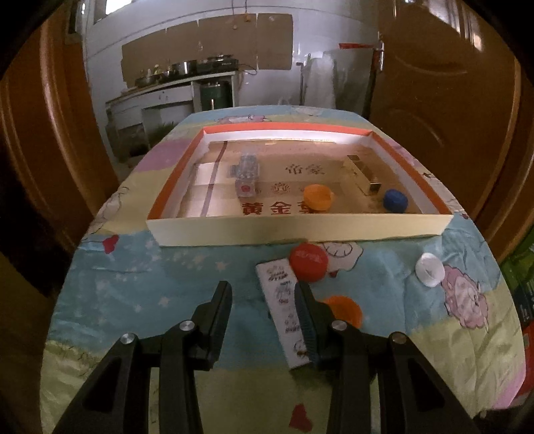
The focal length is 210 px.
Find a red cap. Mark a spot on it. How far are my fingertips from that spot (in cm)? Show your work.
Where the fingertips would meet: pixel (264, 286), depth ≈ 13.1 cm
Red cap: pixel (308, 262), depth ≈ 14.4 cm
Forward = object depth − fingertip depth = 14.4 − 13.1 = 1.3 cm
Right of the fingertips ≈ 3.1 cm
Down from the fingertips ≈ -1.4 cm
Total distance = √(forward² + right² + down²) = √(1.3² + 3.1² + (-1.4)²) = 3.6 cm
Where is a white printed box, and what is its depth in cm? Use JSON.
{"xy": [284, 310], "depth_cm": 12.1}
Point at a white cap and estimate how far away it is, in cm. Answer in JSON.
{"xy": [431, 269], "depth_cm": 13.4}
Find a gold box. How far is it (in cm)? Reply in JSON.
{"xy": [362, 177], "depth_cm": 21.2}
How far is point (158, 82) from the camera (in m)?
1.150
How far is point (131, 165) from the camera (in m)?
1.691
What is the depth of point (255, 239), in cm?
16.3
